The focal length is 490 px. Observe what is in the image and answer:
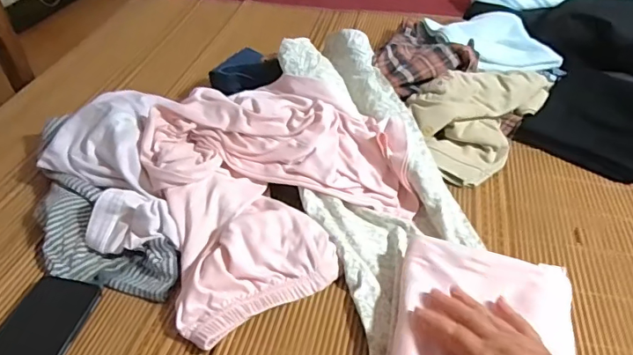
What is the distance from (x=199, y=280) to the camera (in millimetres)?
534

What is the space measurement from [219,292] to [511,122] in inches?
21.06

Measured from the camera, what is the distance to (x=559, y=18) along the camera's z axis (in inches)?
36.12

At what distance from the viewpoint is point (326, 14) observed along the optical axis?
3.764 feet

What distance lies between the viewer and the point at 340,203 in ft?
2.121

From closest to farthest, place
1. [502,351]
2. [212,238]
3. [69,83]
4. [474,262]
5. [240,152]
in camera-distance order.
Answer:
[502,351] → [474,262] → [212,238] → [240,152] → [69,83]

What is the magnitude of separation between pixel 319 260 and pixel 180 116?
0.298 m

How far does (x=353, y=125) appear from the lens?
705 mm

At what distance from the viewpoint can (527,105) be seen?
801 mm

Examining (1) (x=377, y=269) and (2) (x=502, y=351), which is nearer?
(2) (x=502, y=351)

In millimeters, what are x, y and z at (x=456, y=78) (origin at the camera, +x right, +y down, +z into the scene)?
(219, -154, 771)

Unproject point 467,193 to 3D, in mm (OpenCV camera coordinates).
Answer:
(210, 22, 686)

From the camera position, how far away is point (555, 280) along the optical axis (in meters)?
0.516

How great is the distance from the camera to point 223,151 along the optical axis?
68.3cm

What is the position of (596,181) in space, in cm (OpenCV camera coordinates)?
(40.3, 0.5, 70.7)

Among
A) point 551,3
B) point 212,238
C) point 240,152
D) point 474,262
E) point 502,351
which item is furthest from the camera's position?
point 551,3

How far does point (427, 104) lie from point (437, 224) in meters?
0.216

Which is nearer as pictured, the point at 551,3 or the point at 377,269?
the point at 377,269

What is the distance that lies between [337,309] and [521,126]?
45.4 centimetres

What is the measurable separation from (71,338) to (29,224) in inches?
8.24

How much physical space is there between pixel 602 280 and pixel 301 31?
783 mm

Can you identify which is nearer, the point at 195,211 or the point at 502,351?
the point at 502,351

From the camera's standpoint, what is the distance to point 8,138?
31.24 inches
